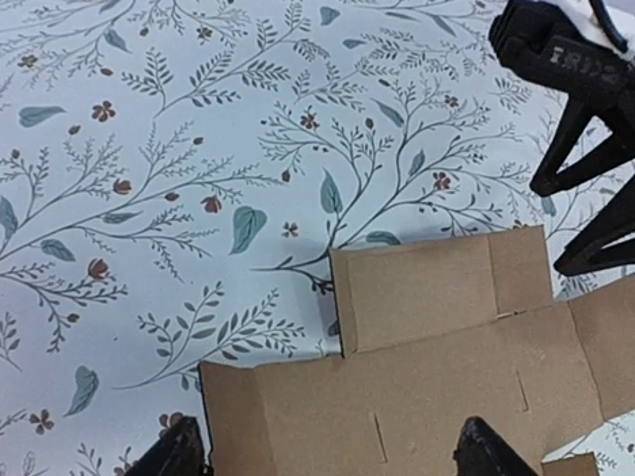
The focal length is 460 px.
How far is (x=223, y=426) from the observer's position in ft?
0.683

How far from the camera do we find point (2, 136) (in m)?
0.247

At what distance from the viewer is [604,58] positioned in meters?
0.133

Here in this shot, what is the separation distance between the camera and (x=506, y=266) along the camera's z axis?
292 millimetres

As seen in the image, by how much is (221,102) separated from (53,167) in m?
0.122

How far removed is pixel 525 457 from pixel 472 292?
0.383 feet

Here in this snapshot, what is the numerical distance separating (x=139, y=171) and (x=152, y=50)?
4.23 inches

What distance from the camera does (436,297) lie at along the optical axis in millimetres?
278

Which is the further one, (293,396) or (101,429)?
(293,396)

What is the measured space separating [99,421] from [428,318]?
7.70 inches

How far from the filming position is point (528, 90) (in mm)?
424

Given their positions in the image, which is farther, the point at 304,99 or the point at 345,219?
the point at 304,99

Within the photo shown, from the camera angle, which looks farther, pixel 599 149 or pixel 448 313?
pixel 448 313

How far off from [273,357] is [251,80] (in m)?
0.197

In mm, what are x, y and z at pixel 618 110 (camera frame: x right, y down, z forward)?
(152, -62, 194)

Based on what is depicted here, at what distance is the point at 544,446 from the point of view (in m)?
0.262

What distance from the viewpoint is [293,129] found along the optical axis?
313mm

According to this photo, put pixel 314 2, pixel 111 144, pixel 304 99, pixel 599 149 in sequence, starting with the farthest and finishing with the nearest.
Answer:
pixel 314 2, pixel 304 99, pixel 111 144, pixel 599 149

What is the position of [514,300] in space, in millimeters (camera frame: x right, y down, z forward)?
(134, 44, 295)

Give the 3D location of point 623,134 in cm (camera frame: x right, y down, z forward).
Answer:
(16.5, -5.3, 20.7)

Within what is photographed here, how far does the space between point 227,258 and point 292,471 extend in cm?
12.2

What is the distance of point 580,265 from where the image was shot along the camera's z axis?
203 mm

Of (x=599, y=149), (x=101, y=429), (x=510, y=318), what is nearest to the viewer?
(x=101, y=429)
